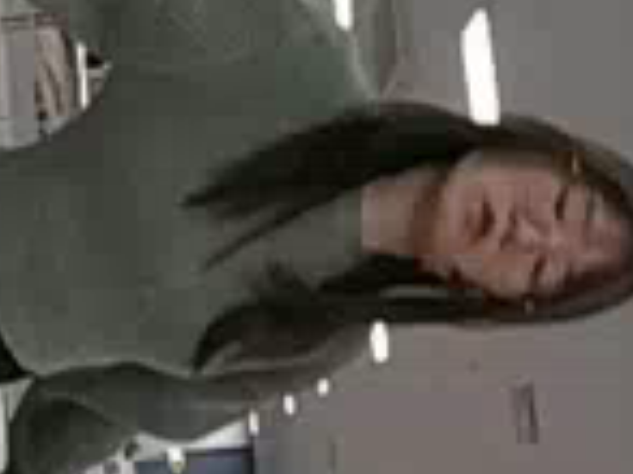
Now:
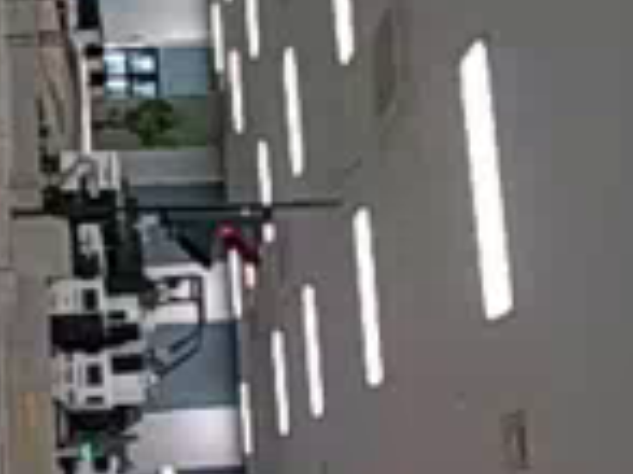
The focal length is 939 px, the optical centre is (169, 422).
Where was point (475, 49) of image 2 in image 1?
[477, 19]
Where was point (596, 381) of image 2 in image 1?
[606, 351]
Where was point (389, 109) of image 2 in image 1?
[390, 83]
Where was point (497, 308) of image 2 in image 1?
hidden
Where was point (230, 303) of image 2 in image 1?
hidden
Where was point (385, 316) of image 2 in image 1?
hidden
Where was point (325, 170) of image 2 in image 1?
hidden
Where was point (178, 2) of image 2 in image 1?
out of view
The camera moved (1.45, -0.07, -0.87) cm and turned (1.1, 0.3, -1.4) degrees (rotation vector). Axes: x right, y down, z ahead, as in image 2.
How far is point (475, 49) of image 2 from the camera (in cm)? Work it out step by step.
Match in image 1: (477, 19)
Lens distortion: small
Without the rotation = (477, 19) rotated by (-1.1, -0.3, 1.4) degrees = (479, 48)
Disparity in x = 479 - 475 = 4 px, too small to triangulate
Depth ≈ 433.8 cm
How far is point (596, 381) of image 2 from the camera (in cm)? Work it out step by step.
Match in image 1: (606, 351)
Lens distortion: small
Without the rotation = (606, 351) rotated by (-1.1, -0.3, 1.4) degrees = (601, 380)
Disparity in x = 601 - 596 = 5 px, too small to triangulate
Depth ≈ 341.5 cm
